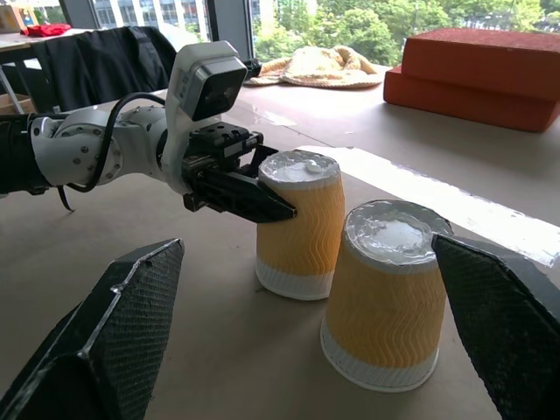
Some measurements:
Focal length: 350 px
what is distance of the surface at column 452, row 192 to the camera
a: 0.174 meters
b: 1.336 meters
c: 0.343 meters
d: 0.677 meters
c
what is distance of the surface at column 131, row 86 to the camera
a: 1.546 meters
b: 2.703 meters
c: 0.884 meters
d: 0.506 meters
c
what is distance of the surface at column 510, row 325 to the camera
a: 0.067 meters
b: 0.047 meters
a
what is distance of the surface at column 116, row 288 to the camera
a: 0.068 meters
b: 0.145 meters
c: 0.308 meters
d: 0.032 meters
a
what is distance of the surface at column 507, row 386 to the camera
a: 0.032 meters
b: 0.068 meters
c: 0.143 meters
b
